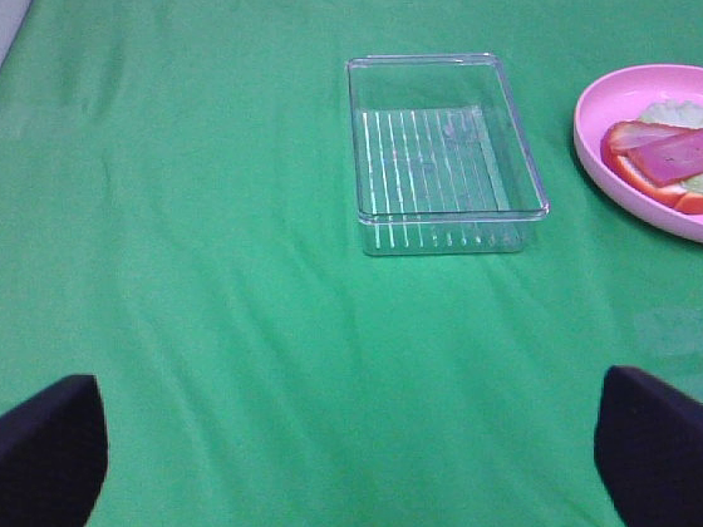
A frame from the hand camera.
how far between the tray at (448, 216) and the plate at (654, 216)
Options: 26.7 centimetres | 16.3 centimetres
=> 16.3 centimetres
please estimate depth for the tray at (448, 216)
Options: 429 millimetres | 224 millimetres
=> 429 millimetres
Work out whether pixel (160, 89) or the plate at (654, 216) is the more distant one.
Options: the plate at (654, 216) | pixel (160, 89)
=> pixel (160, 89)
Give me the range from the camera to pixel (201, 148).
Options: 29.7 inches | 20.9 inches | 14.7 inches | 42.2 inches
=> 20.9 inches
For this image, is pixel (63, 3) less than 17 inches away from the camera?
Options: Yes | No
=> No
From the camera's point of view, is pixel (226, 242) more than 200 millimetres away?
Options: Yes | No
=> Yes
